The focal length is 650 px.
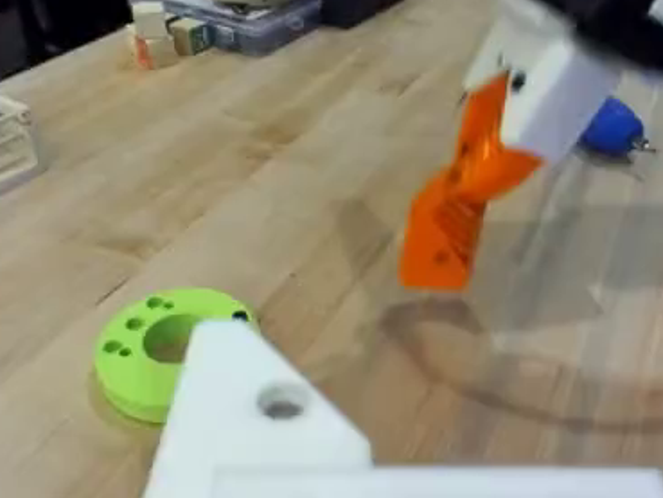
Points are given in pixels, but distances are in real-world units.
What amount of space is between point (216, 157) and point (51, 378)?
9.64 inches

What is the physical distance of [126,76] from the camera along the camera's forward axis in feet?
2.238

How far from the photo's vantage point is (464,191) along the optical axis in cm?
33.1

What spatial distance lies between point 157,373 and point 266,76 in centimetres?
41.9

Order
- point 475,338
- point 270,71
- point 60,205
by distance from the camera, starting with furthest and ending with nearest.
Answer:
1. point 270,71
2. point 60,205
3. point 475,338

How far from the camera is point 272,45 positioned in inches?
28.87

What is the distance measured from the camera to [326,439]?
0.348 feet

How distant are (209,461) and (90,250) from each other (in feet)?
1.258

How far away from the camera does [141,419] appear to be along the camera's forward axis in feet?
1.132

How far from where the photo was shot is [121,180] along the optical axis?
52.8 centimetres

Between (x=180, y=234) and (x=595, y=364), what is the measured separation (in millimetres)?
290

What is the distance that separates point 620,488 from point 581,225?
1.393ft

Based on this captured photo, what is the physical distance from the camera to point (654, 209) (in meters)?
0.500

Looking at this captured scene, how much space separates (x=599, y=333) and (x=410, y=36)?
50.4cm

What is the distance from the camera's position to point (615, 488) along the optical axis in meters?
0.088

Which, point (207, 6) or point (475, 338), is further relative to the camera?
point (207, 6)

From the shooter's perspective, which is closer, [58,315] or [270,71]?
[58,315]

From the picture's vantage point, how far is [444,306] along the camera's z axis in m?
0.413

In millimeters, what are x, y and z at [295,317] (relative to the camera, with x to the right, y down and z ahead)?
(-22, 42, 406)

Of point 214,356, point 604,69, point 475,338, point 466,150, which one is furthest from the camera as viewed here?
point 475,338

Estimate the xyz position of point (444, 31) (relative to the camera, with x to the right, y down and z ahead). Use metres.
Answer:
(0.140, -0.269, 0.799)

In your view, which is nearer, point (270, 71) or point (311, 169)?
point (311, 169)

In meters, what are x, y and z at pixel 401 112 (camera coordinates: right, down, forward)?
(0.068, -0.132, 0.627)
